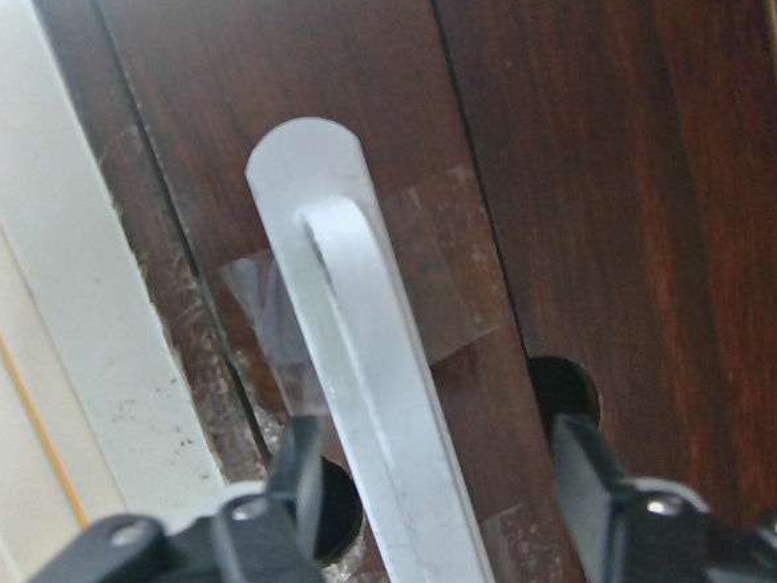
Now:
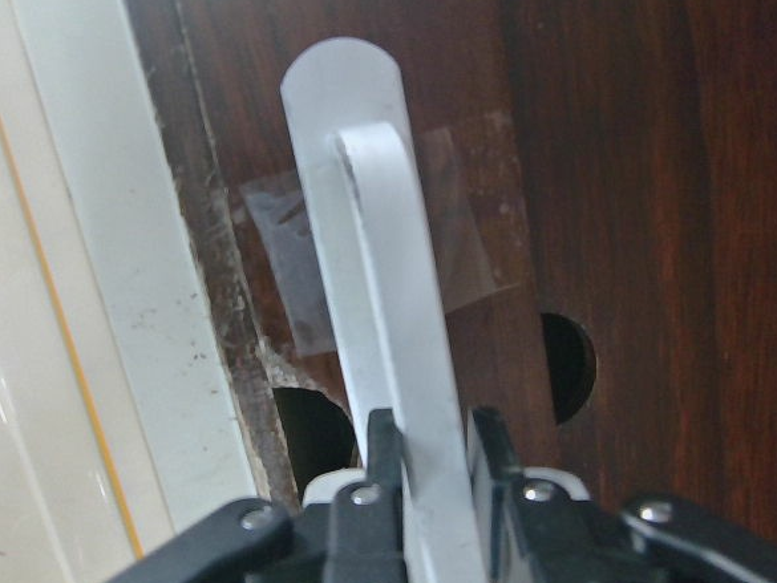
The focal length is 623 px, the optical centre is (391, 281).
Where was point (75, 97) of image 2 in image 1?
[24, 191]
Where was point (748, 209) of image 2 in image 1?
[739, 227]
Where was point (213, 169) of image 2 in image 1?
[180, 251]
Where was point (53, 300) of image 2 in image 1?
[26, 404]
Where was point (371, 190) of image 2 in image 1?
[347, 270]
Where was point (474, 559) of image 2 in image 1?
out of view
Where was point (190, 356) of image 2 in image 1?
[176, 443]
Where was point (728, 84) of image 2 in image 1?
[707, 102]
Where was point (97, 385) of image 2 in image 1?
[82, 485]
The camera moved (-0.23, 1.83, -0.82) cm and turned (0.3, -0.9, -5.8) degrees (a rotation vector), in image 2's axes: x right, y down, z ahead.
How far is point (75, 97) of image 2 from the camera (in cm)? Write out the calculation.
Same point in image 1: (24, 191)
Lens distortion: small
With the camera's turn undone = (24, 191) rotated by (-0.3, 0.9, 5.8) degrees = (48, 159)
Disparity in y = 159 - 97 = 62 px
Pixels from centre = 159 - 281 = -122 px
Depth = (focal length × move down - pixels from centre × move ahead) / disparity = (623 × 1.83 - (-122) × (-0.82)) / 62 = (1140.09 - 100.04) / 62 = 1040.05 / 62 = 16.8 cm
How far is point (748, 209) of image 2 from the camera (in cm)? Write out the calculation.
Same point in image 1: (739, 227)
Lens distortion: small
With the camera's turn undone = (739, 227) rotated by (-0.3, 0.9, 5.8) degrees = (755, 266)
Disparity in y = 266 - 209 = 57 px
Pixels from centre = 266 - 281 = -15 px
Depth = (focal length × move down - pixels from centre × move ahead) / disparity = (623 × 1.83 - (-15) × (-0.82)) / 57 = (1140.09 - 12.3) / 57 = 1127.79 / 57 = 19.8 cm
